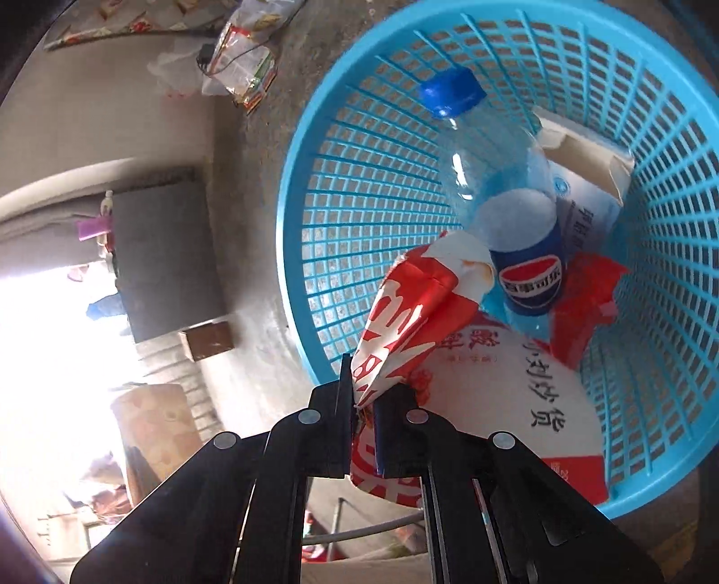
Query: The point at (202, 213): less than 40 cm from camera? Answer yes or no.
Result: no
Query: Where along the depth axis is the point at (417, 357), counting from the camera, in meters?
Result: It's 0.090 m away.
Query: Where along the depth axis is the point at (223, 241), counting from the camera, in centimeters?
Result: It's about 84.5 cm away.
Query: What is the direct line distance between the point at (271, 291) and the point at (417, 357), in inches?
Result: Somewhere around 24.4 in.
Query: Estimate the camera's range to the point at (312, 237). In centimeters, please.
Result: It's about 17.4 cm away.
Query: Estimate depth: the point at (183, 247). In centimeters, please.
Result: 84.7 cm.
